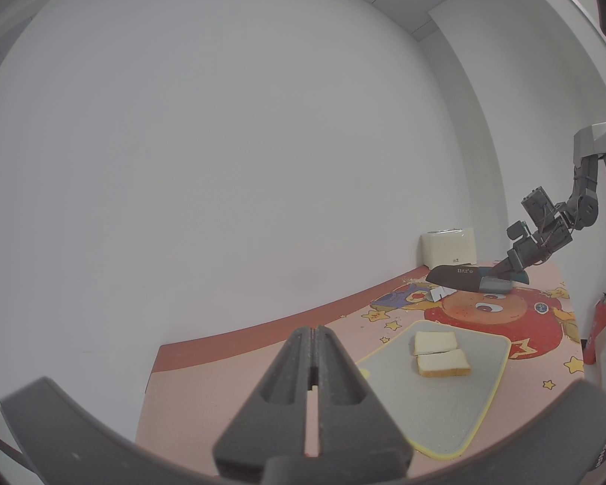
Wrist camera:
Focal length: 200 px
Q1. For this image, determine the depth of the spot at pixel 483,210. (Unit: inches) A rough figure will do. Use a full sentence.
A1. The z-distance from the camera to the spot at pixel 483,210 is 46 in.

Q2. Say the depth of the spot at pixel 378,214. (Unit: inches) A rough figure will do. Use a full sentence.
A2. From the lens, the spot at pixel 378,214 is about 27 in away.

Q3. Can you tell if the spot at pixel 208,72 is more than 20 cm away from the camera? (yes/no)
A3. Yes

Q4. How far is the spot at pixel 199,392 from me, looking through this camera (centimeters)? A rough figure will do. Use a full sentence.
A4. From the lens, the spot at pixel 199,392 is about 23 cm away.

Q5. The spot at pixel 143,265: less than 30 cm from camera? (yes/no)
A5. No

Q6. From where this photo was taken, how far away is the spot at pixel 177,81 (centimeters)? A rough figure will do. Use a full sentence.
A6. The camera sees the spot at pixel 177,81 at a depth of 37 cm.

